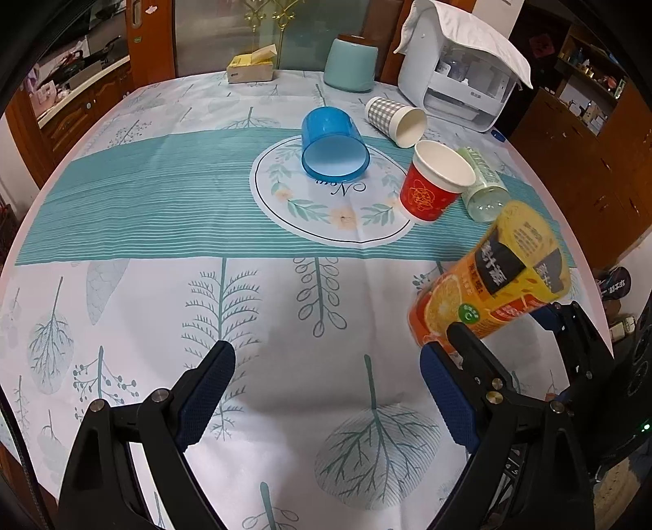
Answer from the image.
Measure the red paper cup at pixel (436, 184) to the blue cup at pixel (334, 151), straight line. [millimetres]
106
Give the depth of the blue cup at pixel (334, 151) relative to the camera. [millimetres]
233
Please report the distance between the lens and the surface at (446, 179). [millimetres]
193
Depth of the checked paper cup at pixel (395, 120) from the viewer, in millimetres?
293
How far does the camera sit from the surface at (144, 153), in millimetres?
256
